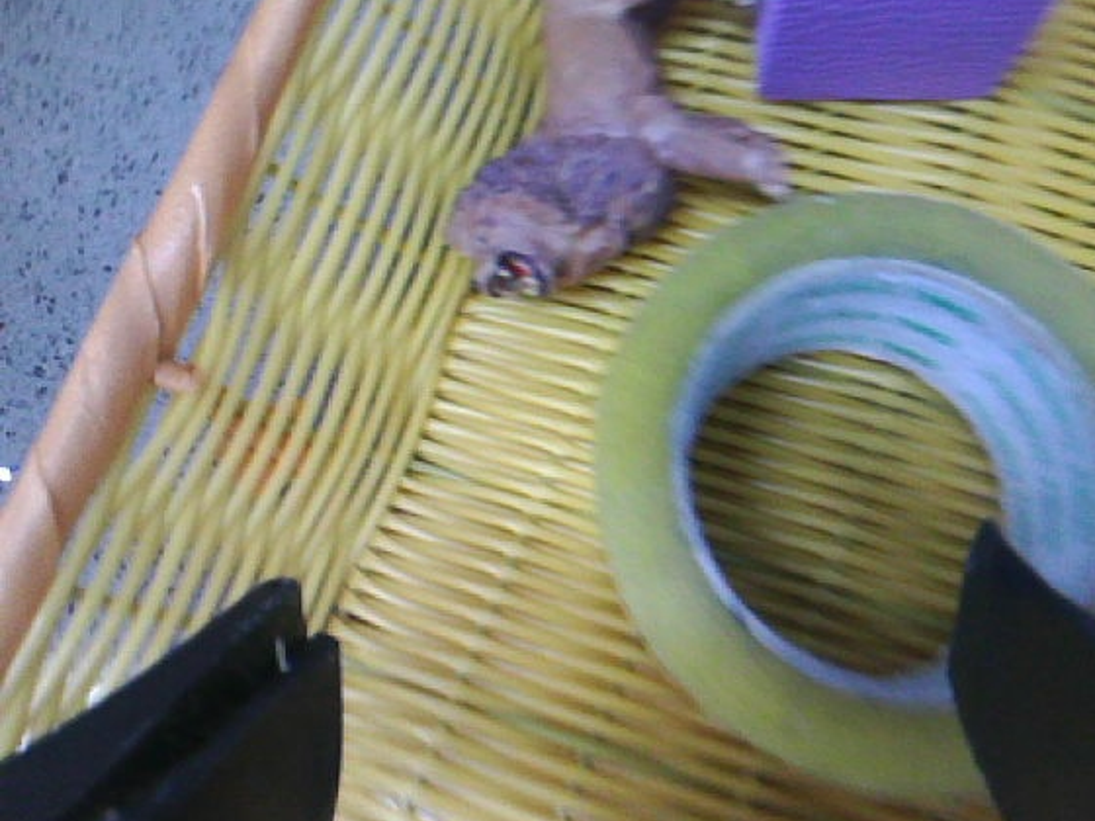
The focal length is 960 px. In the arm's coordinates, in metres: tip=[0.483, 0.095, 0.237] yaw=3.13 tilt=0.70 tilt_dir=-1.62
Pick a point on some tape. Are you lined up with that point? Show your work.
Tape: at (919, 284)
Going straight down, the gripper lands at: (629, 678)
Gap right in the image ≈ 0.059 m
Gap up in the image ≈ 0.072 m
Image right, in the arm's axes = (cos(yaw), sin(yaw)) = (cos(3.13), sin(3.13)) = (-1.000, 0.012)
Image up, in the arm's axes = (-sin(yaw), cos(yaw)) = (-0.012, -1.000)
Move = gap right · image right + gap up · image up = 0.059 · (-1.000, 0.012) + 0.072 · (-0.012, -1.000) = (-0.060, -0.071) m
Goal = tip + move = (0.483, 0.095) + (-0.060, -0.071) = (0.423, 0.024) m
Length of the move = √((-0.060)² + (-0.071)²) = 0.093 m
Lined up (within 0.02 m)? 0.093 ≥ 0.02, so no
